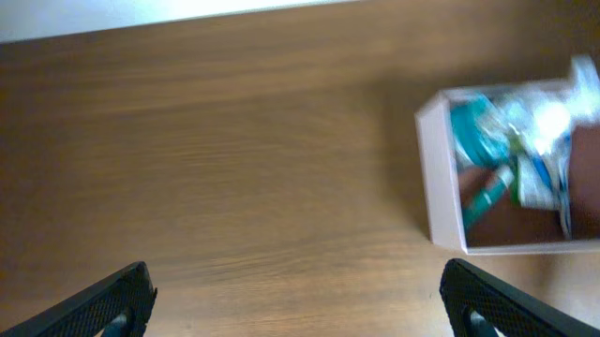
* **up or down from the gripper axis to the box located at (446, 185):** down
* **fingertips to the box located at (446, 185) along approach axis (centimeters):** 25.5
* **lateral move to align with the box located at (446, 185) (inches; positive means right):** 7.0
